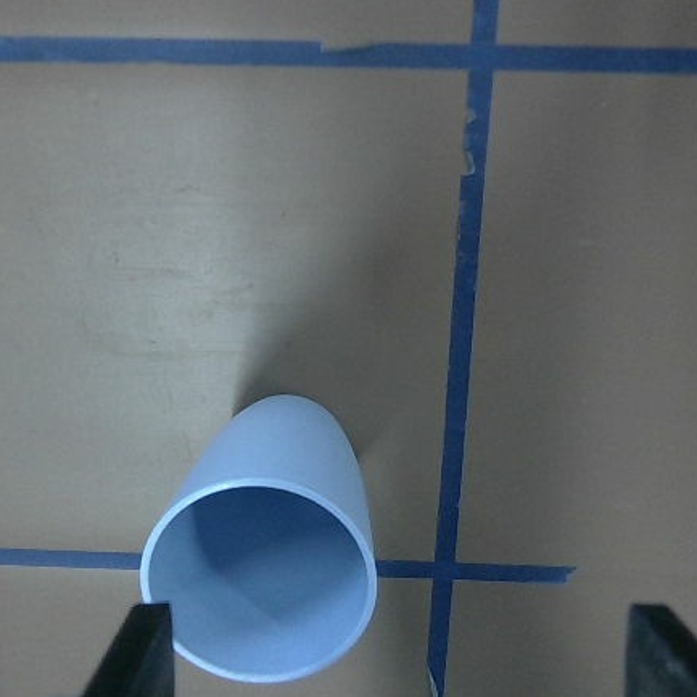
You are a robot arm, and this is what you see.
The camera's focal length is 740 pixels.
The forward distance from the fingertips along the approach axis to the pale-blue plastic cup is 6 inches.
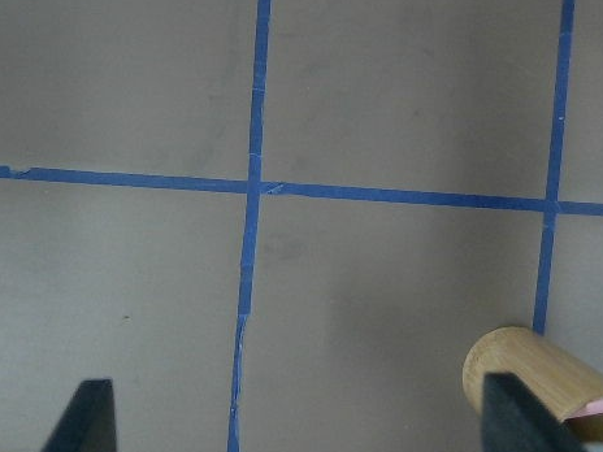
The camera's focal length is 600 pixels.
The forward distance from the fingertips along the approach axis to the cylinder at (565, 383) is 8 inches.
